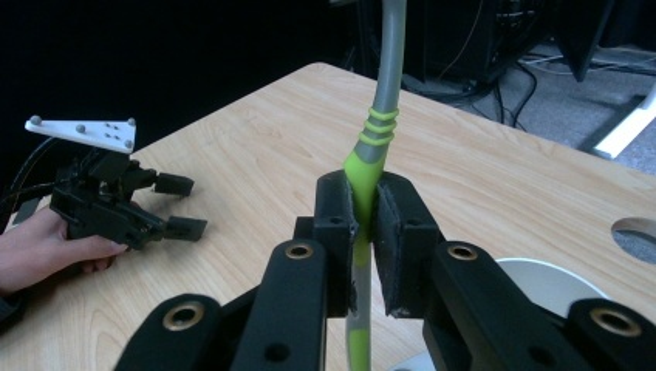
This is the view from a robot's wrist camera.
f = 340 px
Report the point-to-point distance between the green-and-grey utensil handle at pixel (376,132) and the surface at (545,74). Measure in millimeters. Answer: 1951 mm
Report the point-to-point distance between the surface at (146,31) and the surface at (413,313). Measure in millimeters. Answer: 1018 mm
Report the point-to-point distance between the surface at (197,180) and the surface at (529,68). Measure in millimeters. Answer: 1846 mm
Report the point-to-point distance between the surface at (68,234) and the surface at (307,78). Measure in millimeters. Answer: 435 mm
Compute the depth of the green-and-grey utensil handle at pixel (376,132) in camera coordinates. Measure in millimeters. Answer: 90 mm
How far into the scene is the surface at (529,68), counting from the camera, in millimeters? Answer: 1708 mm
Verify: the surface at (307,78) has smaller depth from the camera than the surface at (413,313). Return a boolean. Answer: false
